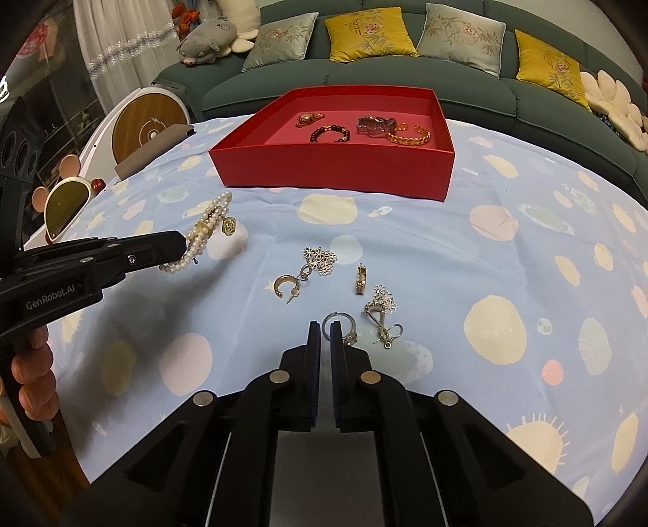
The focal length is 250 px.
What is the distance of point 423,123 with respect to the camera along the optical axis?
30.5 cm

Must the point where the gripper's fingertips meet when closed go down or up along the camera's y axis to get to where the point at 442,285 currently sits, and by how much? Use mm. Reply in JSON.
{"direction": "up", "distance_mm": 21}

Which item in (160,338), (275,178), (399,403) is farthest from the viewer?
(275,178)

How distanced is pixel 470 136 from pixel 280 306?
12.93 inches

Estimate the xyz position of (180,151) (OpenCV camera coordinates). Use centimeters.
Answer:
(-27.7, -21.5, 38.8)

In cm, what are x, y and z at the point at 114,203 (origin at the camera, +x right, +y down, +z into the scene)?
(-37.9, -10.7, 32.3)

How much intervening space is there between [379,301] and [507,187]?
7.78 inches

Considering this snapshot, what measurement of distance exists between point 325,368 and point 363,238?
0.096 m

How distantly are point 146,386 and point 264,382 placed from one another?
132mm

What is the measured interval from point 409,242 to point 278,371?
13.4cm

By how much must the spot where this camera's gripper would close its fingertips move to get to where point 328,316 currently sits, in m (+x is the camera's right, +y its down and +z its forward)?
(0.002, -0.004, 0.022)

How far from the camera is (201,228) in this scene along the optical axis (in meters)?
0.145

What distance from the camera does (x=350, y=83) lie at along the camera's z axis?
2.376 feet

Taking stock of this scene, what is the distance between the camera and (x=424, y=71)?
25.32 inches

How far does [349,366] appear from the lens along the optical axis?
8.8cm

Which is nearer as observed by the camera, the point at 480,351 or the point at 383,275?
the point at 480,351

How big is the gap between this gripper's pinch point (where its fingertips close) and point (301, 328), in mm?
25

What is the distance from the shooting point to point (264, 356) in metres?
0.140

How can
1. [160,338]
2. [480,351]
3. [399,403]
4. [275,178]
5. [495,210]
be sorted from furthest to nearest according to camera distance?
[275,178]
[495,210]
[160,338]
[480,351]
[399,403]

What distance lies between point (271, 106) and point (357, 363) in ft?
1.178

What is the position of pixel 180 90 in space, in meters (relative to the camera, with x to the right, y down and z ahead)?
(-0.748, -0.901, 0.906)

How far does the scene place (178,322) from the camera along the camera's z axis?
162 mm

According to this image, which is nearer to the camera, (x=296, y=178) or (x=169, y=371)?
(x=169, y=371)

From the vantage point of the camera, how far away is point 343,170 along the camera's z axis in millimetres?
205

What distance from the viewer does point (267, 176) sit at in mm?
234

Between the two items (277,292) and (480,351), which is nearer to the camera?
(480,351)

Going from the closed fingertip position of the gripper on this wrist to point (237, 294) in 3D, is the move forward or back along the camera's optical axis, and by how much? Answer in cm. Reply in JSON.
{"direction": "forward", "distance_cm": 4.2}
